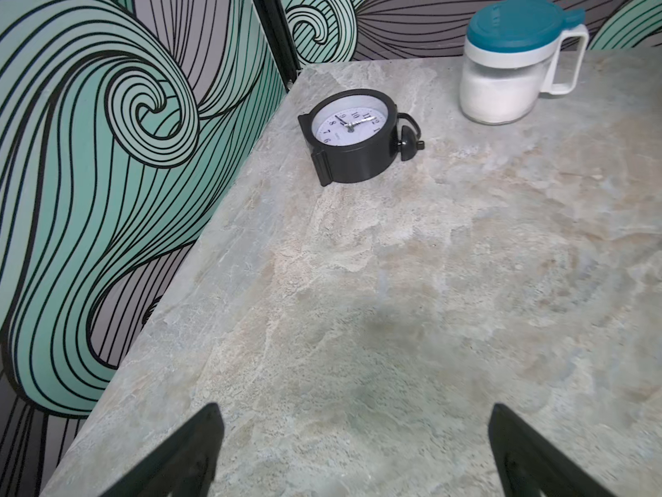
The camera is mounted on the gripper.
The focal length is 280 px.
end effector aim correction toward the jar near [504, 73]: right by 151 mm, up by 114 mm
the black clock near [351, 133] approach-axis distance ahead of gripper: 262 mm
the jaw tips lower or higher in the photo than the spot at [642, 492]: higher
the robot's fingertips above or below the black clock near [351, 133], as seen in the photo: below
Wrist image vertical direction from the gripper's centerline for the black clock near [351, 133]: up
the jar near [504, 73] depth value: 274 mm
